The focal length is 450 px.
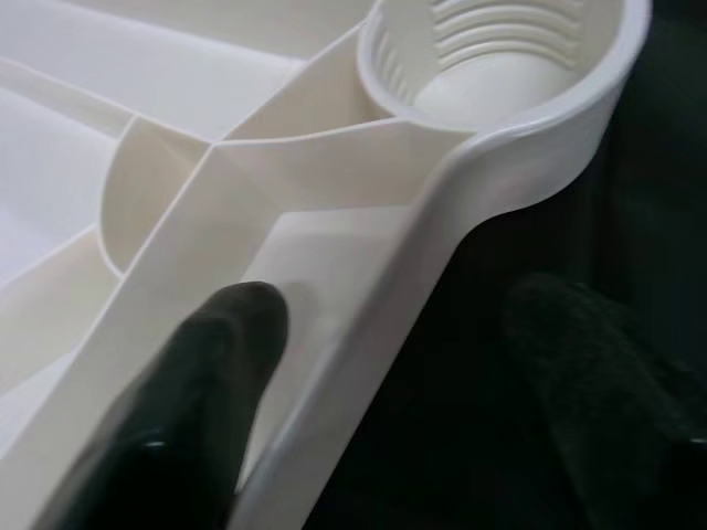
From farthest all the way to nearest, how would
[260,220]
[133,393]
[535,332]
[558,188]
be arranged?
1. [260,220]
2. [558,188]
3. [535,332]
4. [133,393]

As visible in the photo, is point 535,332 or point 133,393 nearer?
point 133,393

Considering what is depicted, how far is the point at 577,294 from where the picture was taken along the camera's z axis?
0.265 feet

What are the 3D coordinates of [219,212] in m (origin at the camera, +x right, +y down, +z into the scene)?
(-0.042, -0.016, 0.136)

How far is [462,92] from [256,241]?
7.9 centimetres

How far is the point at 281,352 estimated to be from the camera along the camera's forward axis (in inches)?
3.29

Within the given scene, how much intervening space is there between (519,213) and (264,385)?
0.264 feet

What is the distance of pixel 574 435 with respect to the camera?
0.069 m

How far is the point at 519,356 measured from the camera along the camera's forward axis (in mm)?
87

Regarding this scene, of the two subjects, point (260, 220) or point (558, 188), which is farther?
point (260, 220)

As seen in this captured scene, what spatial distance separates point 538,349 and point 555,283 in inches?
0.59

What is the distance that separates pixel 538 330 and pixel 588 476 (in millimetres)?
24

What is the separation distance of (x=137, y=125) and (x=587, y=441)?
0.160 m

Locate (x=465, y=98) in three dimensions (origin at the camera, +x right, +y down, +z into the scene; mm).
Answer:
(32, -49, 133)

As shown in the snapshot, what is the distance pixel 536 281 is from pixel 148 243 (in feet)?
0.329

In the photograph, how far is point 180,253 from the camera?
129 millimetres

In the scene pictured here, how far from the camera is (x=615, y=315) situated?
0.251ft

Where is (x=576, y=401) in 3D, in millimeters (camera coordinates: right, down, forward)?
(34, 21, 70)

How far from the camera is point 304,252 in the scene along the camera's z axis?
0.463ft

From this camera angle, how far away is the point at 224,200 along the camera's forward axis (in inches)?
5.37

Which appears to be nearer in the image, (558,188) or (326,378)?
(326,378)

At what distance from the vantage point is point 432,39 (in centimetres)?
13.1

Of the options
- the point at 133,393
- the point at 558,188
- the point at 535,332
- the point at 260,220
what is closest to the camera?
the point at 133,393
